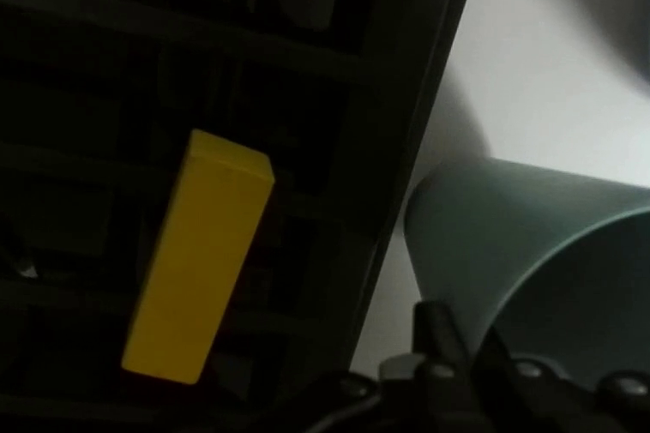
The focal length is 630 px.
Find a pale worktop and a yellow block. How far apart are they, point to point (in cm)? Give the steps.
Pale worktop: at (534, 64), depth ≈ 25.4 cm
Yellow block: at (200, 259), depth ≈ 19.7 cm
Offset across the image ≈ 14.6 cm
Depth offset = 25.4 - 19.7 = 5.7 cm
Total distance = √(offset across the image² + depth offset²) = √(14.6² + 5.7²) = 15.7 cm
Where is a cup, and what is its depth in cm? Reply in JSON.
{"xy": [607, 279], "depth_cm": 21.2}
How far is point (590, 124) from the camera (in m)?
0.270
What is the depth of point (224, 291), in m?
0.203
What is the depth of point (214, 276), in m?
0.201
